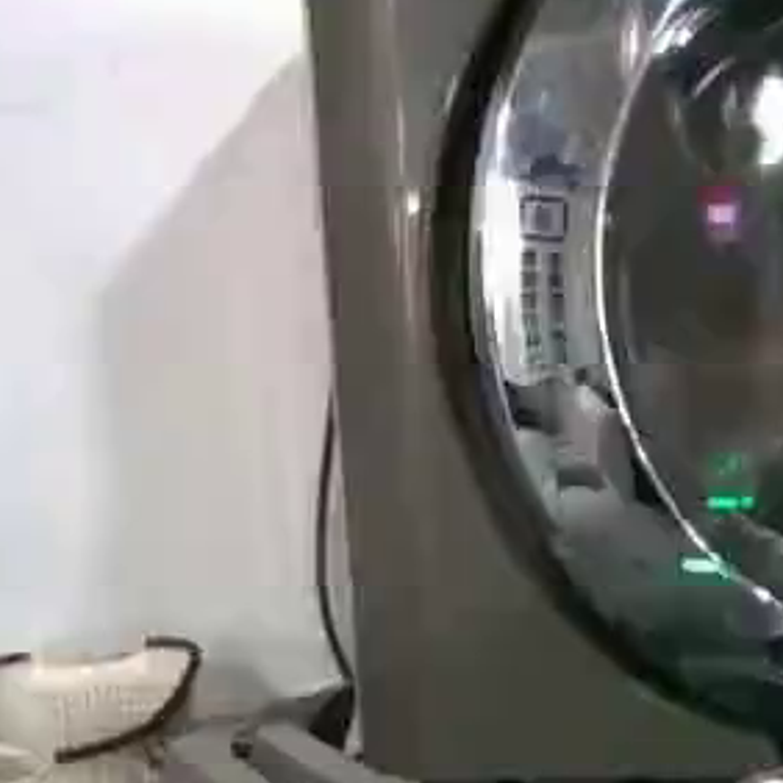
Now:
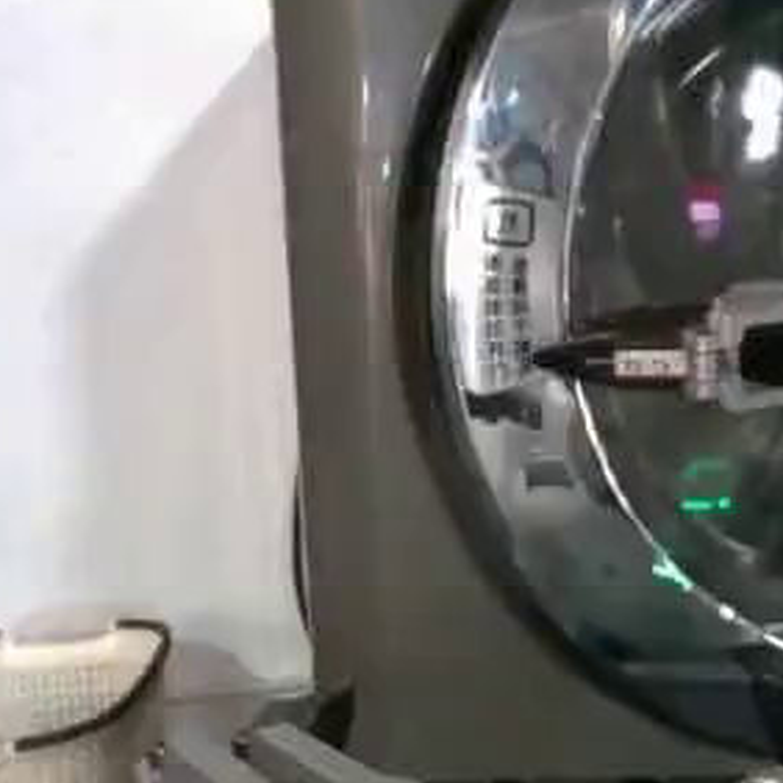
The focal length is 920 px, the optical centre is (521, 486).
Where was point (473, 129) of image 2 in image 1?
[505, 132]
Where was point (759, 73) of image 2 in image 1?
[773, 77]
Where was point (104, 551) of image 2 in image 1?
[131, 571]
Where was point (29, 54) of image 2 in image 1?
[54, 87]
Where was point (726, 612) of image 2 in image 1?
[767, 600]
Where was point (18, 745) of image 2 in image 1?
[57, 758]
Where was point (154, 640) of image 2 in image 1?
[183, 658]
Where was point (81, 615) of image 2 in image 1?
[111, 635]
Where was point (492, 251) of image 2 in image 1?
[528, 246]
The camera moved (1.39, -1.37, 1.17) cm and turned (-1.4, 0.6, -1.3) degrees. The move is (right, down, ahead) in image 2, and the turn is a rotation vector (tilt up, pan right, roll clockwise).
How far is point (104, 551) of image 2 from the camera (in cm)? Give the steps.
Same point in image 1: (131, 571)
Lens distortion: small
With the camera's turn undone = (131, 571) rotated by (1.4, -0.6, 1.3) degrees = (119, 540)
Parallax in x = 119 − 104 = 15 px
Pixels from centre = 119 − 521 = -402 px
Depth = (focal length × move right − pixels from centre × move ahead) / parallax = (920 × 1.39 − (-402) × 1.17) / 15 = (1278.8 − (-470.34)) / 15 = 1749.14 / 15 = 116.6 cm
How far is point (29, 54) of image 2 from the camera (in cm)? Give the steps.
Same point in image 1: (54, 87)
Lens distortion: small
With the camera's turn undone = (54, 87) rotated by (1.4, -0.6, 1.3) degrees = (46, 47)
Parallax in x = 46 − 29 = 17 px
Pixels from centre = 46 − 521 = -475 px
Depth = (focal length × move right − pixels from centre × move ahead) / parallax = (920 × 1.39 − (-475) × 1.17) / 17 = (1278.8 − (-555.75)) / 17 = 1834.55 / 17 = 107.9 cm
